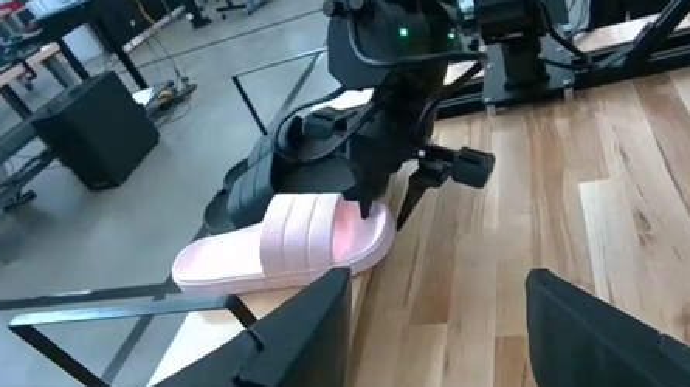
what is distance of point [602, 41] to the camera
No need to be exact. -> 74 cm
Tell me how far it is between point [194, 113] and point [576, 79]. No need to be exact. -> 384 cm
Which object, point [576, 79] or point [56, 253], has more distance to the camera? -> Point [56, 253]
Along the viewing direction, how far away is point [89, 135]? No need to be exact. -> 337 cm
distance from camera to point [31, 160]? No need to be exact. -> 364 cm
Can you estimate how far point [56, 253] is from point [31, 160]? No need to be exact. -> 92 cm
Order point [495, 251] and point [194, 113] by distance to the camera: which is closest? -> Point [495, 251]
